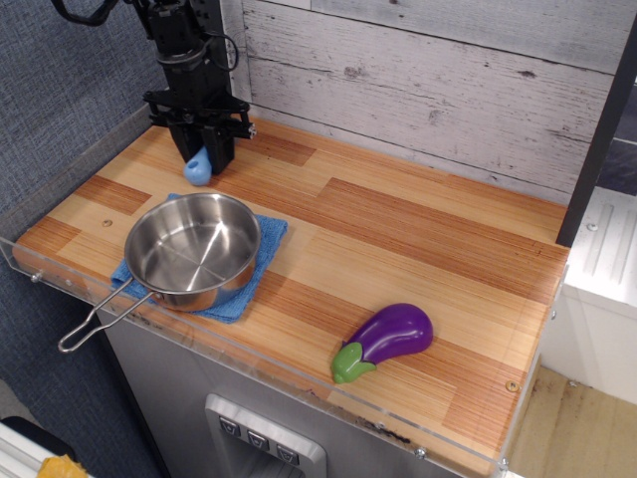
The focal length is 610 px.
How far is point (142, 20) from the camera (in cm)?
45.2
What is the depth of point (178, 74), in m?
0.478
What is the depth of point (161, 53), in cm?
46.5
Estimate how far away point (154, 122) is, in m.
0.536
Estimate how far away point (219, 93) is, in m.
0.511
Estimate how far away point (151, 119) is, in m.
0.534
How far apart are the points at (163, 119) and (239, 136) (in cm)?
7.5
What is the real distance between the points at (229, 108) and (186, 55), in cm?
5.2
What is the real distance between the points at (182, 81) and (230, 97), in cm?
4.2
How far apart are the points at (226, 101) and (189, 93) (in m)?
0.031
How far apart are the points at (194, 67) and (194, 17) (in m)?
0.037
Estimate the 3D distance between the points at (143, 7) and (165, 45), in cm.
3.3
